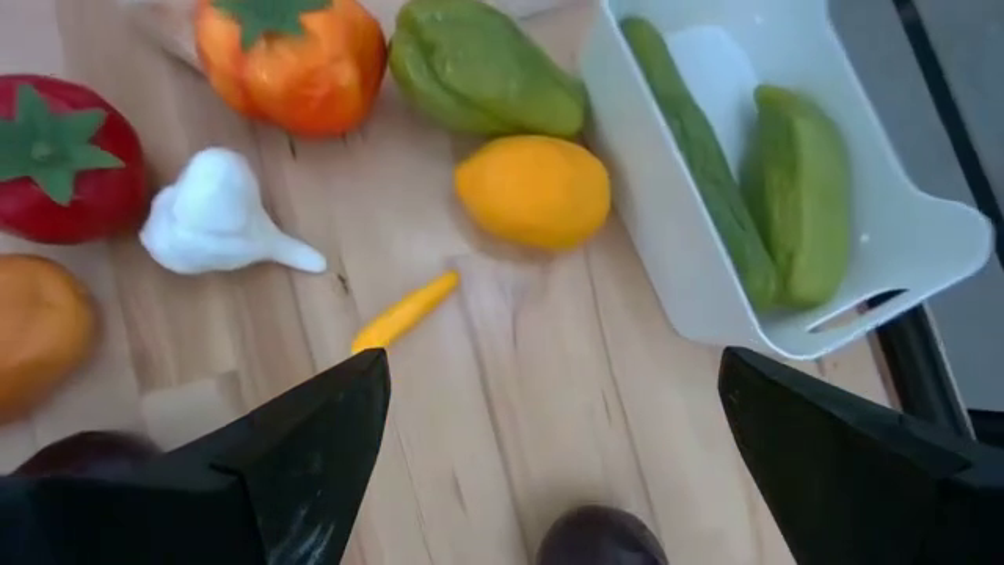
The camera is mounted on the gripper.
**quick one: x, y, z of the orange citrus from the camera in m? axes x right, y up, z forward.**
0.012, 0.046, 0.236

**What is the position of the garlic bulb expressed in the camera frame? Axes: x right, y up, z forward. Answer in m.**
-0.122, 0.029, 0.208

**Measured from the camera, what are the coordinates of the cucumber along x right, y up, z forward? Please use m.**
0.097, 0.067, 0.258

**Locate the green chayote in 3D relative to the camera. Output x, y, z in m, where the axes are x right, y up, z forward.**
-0.014, 0.097, 0.227

**Relative to the camera, what is the 3D location of the small yellow pepper? Give three values in m along the axes x right, y up, z forward.**
-0.053, -0.012, 0.254

